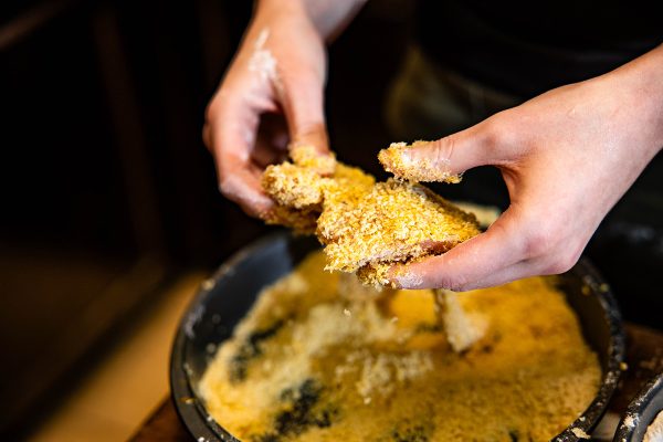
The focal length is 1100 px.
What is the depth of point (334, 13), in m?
0.676
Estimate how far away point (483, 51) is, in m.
0.729
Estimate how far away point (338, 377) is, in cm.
60.3
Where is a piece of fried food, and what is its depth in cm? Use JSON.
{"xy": [366, 217], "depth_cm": 52.1}
